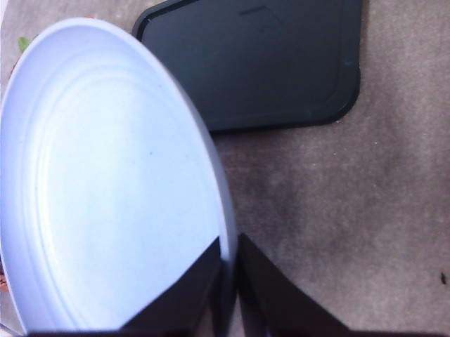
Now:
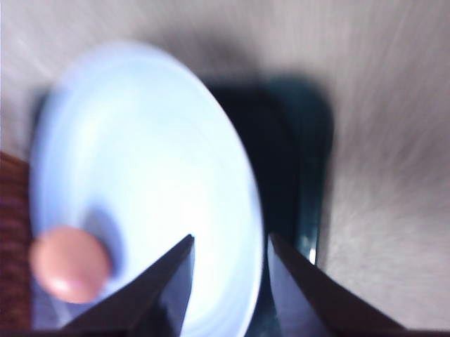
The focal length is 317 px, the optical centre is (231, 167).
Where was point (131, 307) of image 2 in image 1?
on the gripper
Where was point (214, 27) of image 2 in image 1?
out of view
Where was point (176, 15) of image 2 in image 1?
out of view
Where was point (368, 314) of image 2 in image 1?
on the gripper
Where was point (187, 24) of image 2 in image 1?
out of view
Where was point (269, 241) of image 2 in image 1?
on the gripper
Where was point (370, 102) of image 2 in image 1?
out of view
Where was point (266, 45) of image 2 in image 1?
out of view
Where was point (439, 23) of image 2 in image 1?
out of view
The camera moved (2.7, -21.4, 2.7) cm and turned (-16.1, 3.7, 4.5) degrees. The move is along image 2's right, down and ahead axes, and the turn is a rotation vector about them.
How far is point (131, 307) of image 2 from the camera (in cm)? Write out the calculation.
Match in image 1: it moves with the camera, so can't triangulate
Depth ≈ 7.3 cm
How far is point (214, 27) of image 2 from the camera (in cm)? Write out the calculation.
Match in image 1: out of view, so can't triangulate
Depth ≈ 18.9 cm
